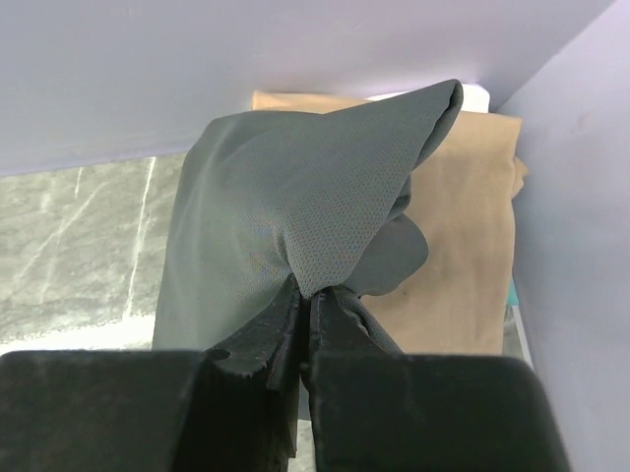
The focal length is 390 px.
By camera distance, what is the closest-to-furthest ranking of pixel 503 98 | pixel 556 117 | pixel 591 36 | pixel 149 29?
1. pixel 149 29
2. pixel 591 36
3. pixel 556 117
4. pixel 503 98

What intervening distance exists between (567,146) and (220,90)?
11.38 inches

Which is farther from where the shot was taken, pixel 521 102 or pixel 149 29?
pixel 521 102

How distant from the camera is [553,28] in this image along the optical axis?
0.933 feet

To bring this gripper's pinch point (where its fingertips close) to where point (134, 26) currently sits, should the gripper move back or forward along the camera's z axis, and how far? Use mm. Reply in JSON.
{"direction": "forward", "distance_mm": 66}

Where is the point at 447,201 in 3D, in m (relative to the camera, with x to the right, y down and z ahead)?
(0.096, -0.026, 0.300)

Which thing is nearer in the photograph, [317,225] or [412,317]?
[317,225]

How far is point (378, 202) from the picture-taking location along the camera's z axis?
0.132 metres

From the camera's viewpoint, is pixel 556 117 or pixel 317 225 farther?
pixel 556 117

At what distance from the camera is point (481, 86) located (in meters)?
0.358

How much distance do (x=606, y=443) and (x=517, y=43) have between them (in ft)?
1.128

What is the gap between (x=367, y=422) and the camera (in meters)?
0.030

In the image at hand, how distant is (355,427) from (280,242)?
4.15 inches

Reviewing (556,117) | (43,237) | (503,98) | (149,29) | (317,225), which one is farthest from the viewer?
(503,98)

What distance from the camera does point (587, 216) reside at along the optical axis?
0.316 m

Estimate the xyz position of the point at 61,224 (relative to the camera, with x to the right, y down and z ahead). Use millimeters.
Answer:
(-245, -9, 358)

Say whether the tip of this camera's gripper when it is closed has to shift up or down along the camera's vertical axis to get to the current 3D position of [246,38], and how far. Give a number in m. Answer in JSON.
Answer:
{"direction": "up", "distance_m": 0.141}

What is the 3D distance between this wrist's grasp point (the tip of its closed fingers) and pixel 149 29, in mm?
179

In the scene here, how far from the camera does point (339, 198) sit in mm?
133

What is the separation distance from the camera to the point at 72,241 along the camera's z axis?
1.170ft

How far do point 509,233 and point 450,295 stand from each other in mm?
67

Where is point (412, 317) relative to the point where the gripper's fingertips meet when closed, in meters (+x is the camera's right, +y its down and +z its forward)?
(0.074, 0.045, 0.146)

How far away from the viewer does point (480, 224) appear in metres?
0.300

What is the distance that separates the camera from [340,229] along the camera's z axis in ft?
0.419

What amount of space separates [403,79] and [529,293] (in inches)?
10.08

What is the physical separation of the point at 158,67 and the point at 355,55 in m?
0.136

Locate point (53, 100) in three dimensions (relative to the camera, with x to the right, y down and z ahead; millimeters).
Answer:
(-189, -94, 268)
